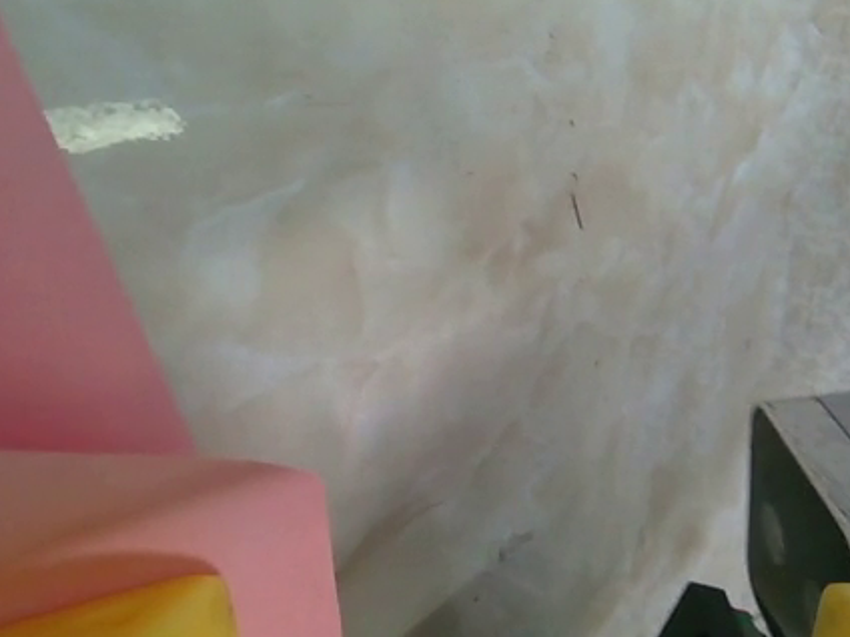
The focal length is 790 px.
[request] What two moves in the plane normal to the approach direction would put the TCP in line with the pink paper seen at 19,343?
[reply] Left by 5.7 centimetres and up by 3.2 centimetres
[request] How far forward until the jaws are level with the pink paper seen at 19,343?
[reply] 0.9 centimetres
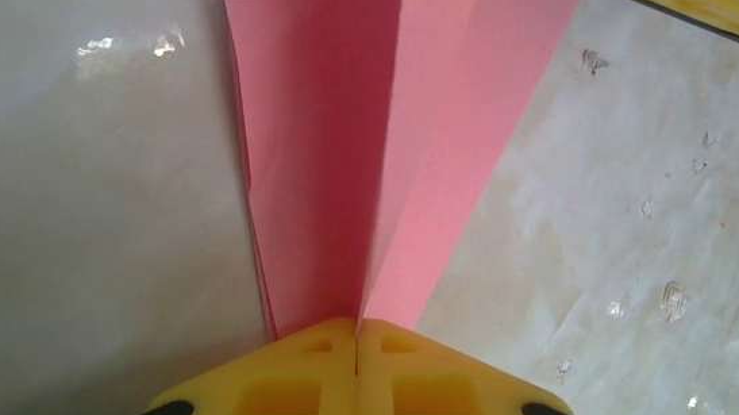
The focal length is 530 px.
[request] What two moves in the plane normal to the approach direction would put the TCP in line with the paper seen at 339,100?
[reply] Left by 0.3 centimetres and up by 4.2 centimetres
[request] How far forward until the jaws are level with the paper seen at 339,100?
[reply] 0.9 centimetres
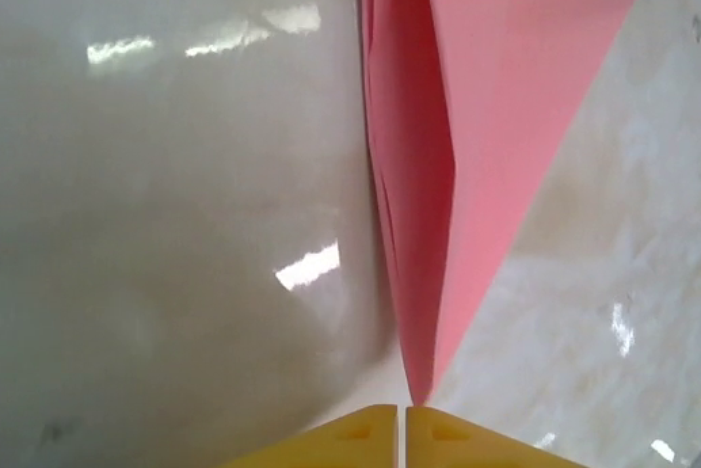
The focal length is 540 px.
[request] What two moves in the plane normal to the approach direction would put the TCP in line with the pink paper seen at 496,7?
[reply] Right by 1.8 centimetres and up by 6.7 centimetres
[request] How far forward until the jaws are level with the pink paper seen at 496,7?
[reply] 4.2 centimetres
